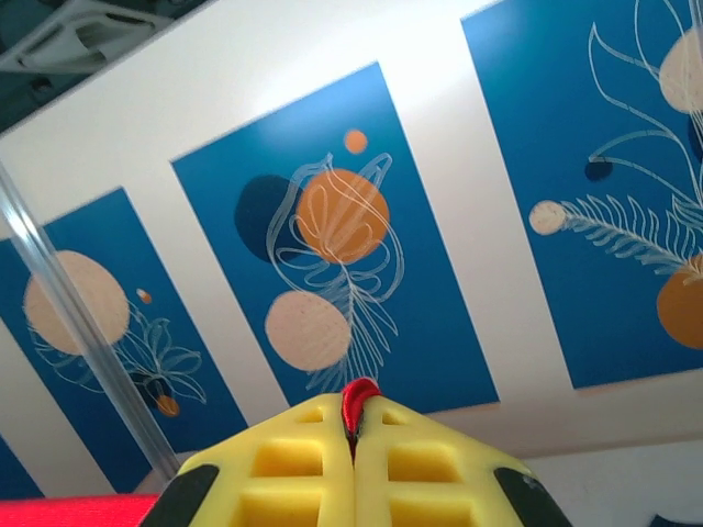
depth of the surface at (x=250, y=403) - 93.3cm
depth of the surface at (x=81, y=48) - 75.0cm
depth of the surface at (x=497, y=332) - 73.2cm
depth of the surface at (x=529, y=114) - 60.9cm
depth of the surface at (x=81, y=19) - 73.2cm
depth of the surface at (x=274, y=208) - 76.1cm
